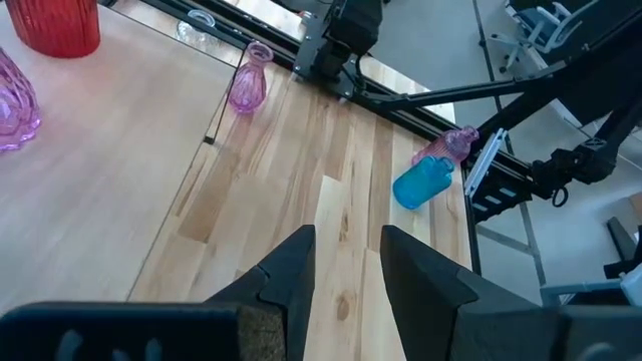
Query: Scanning the gripper right-to-left across the camera view, does it line up with the ribbed red vase located at (54,23) after or before crossing where it is now?
Result: after
Query: If you sort the pink vase located at (248,85) and the ribbed red vase located at (54,23) by negative x ascending, which is at index 0, the ribbed red vase located at (54,23) or the pink vase located at (248,85)?
Result: the pink vase
